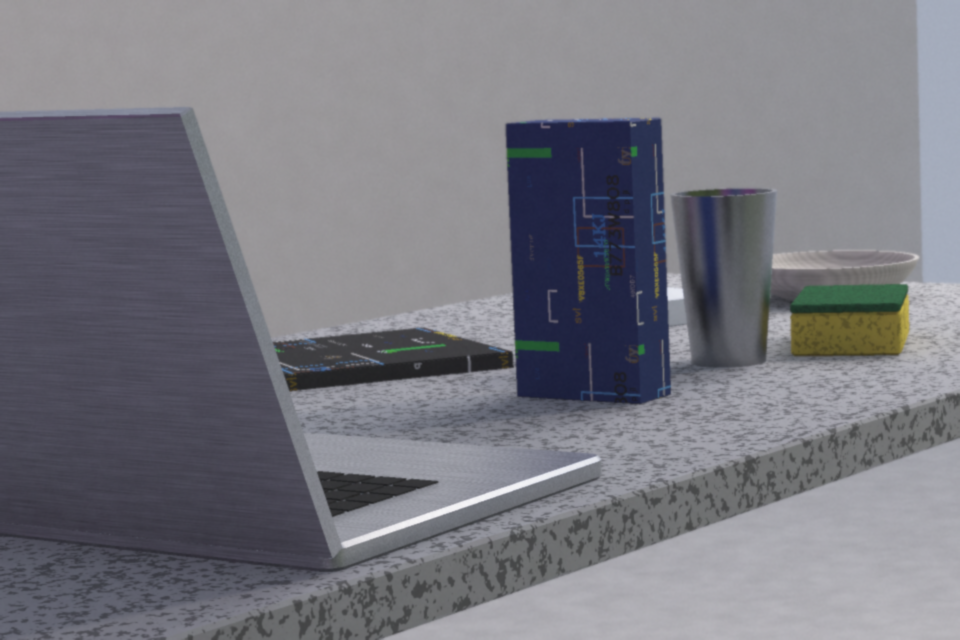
Prompt: I need to know which of the box at pixel column 589, row 259 and the bowl at pixel column 797, row 279 is farther from the camera.
Response: My answer is the bowl.

Prompt: What's the camera's distance to the cup at pixel column 726, row 272 in feet?
Response: Around 5.1 ft.

Prompt: Let me know the depth of the spot at pixel column 884, row 305. I need it in feet.
Response: Depth: 5.2 ft.

Prompt: Tell me the distance from the camera to the spot at pixel column 304, row 563. I need it in feet.
Response: 3.4 ft.

Prompt: The laptop at pixel column 187, row 374 nearer to the lens than the spot at pixel column 784, row 163? (Y/N)
Response: Y.

Prompt: From where this photo was taken, how far away is the spot at pixel column 717, row 242 in feet?
Response: Depth: 5.1 ft.

Prompt: Camera distance of the spot at pixel column 446, row 103 in feet?
Response: Close to 18.6 ft.

Prompt: I need to know which is nearer the camera, the spot at pixel column 17, row 522 or the spot at pixel column 521, row 433.
Response: The spot at pixel column 17, row 522, I think.

